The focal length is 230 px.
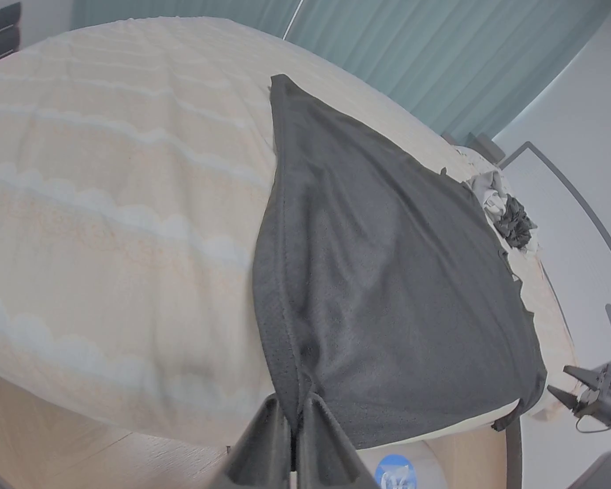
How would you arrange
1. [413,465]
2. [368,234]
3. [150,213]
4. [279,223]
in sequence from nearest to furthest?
[150,213] → [279,223] → [368,234] → [413,465]

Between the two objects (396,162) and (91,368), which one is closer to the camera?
(91,368)

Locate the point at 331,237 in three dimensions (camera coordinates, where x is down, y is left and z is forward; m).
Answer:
(-0.005, -0.020, 0.173)

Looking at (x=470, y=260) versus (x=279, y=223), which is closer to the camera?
(x=279, y=223)

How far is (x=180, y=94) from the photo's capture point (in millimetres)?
208

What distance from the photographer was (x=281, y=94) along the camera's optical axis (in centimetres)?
29.4

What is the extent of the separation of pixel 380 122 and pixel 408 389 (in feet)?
1.915

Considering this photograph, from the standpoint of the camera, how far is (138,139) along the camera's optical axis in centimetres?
14.2

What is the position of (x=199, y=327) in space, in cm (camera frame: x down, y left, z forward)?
(3.7, 4.9, 9.4)

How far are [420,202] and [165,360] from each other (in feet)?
1.050

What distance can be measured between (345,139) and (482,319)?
0.286m

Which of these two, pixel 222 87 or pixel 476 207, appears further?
pixel 476 207

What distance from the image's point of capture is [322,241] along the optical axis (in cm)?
16.6

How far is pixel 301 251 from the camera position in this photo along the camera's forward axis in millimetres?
148

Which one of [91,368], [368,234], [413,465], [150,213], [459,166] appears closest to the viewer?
[91,368]

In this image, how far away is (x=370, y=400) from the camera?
12.1cm

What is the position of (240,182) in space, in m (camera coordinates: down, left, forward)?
(-0.046, 0.048, 0.166)

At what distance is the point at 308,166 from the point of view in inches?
8.36

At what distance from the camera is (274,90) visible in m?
0.305

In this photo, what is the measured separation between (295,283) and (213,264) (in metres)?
0.048

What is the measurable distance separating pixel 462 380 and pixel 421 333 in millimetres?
77

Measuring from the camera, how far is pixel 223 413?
0.275 ft

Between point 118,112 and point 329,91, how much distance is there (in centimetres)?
47.5
